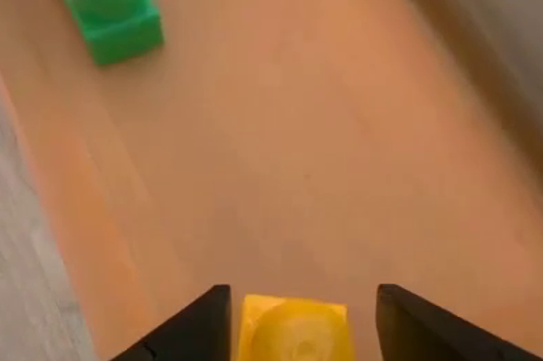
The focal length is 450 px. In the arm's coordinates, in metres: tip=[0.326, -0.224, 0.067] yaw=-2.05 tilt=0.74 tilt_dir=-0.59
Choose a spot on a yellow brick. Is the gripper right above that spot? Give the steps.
Yellow brick: pixel (292, 354)
Going straight down, the gripper lands at: (299, 306)
Gap right in the image: about -0.002 m
Gap up in the image: about -0.013 m
Image right, in the arm's axes = (cos(yaw), sin(yaw)) = (cos(-2.05), sin(-2.05)) = (-0.461, -0.887)
Image up, in the arm's axes = (-sin(yaw), cos(yaw)) = (0.887, -0.461)
Move = gap right * image right + gap up * image up = -0.002 * (-0.461, -0.887) + (-0.013) * (0.887, -0.461) = (-0.011, 0.008) m
Target = tip + move = (0.326, -0.224) + (-0.011, 0.008) = (0.315, -0.216) m
Distance to move = sqrt((-0.011)^2 + 0.008^2) = 0.014 m
Lined up (within 0.02 m)? 0.014 < 0.02, so yes
